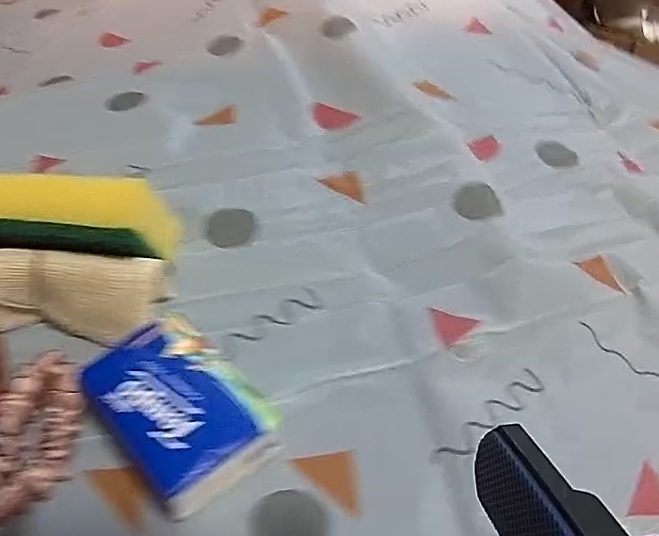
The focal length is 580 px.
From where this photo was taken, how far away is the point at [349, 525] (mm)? around 207 mm
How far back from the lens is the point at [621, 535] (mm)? around 74 mm
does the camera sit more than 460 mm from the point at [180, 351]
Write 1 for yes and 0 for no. 0
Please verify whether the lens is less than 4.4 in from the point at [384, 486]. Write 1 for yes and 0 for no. 0
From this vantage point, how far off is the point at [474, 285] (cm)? around 29.0 cm
